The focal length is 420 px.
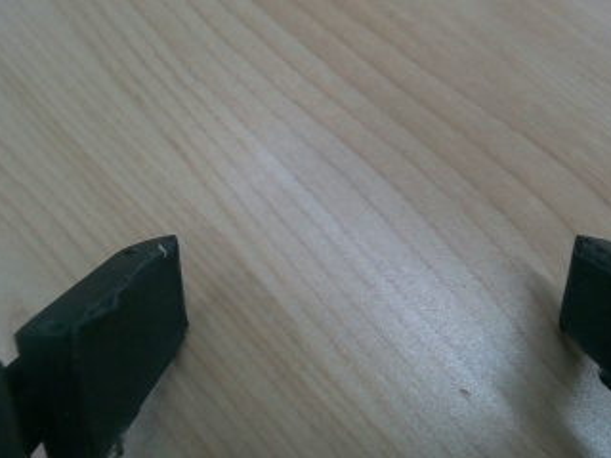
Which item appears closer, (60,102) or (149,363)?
(149,363)

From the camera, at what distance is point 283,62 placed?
0.137 m

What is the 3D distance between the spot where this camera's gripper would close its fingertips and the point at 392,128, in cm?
4.1

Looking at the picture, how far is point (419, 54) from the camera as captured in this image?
5.29 inches

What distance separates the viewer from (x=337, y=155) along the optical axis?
0.120 meters

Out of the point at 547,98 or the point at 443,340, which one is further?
the point at 547,98

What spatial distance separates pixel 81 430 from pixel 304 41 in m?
0.126

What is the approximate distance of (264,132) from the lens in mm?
125

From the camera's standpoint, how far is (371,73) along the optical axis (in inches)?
5.20

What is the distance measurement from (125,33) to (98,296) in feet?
0.386

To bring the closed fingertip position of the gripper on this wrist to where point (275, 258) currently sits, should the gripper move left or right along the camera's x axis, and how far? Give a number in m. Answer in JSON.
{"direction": "left", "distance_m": 0.024}

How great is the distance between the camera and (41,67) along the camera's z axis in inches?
5.65

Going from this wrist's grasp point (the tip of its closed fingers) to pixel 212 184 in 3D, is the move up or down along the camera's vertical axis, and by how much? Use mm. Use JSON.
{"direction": "up", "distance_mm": 21}

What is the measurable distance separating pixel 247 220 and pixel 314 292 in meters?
0.027

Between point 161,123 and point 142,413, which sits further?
point 161,123

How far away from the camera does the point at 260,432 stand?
0.092 meters

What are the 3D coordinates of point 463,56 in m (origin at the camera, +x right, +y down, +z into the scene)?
(0.052, -0.057, 0.133)

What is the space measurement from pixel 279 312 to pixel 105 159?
70 mm

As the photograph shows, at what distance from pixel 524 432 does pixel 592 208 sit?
62 millimetres

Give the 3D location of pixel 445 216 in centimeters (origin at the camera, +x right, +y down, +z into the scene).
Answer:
(3.8, -0.3, 10.9)

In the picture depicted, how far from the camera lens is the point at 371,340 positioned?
3.85 inches

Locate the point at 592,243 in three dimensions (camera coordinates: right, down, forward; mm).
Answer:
(55, 3, 75)

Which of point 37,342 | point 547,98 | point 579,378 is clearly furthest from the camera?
point 547,98

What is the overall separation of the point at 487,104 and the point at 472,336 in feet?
0.236

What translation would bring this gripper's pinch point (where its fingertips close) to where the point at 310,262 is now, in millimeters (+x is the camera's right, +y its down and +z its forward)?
(-16, 0, -4)

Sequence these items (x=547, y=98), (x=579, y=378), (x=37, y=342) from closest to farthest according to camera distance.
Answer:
(x=37, y=342), (x=579, y=378), (x=547, y=98)

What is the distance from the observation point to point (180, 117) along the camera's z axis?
0.130 meters
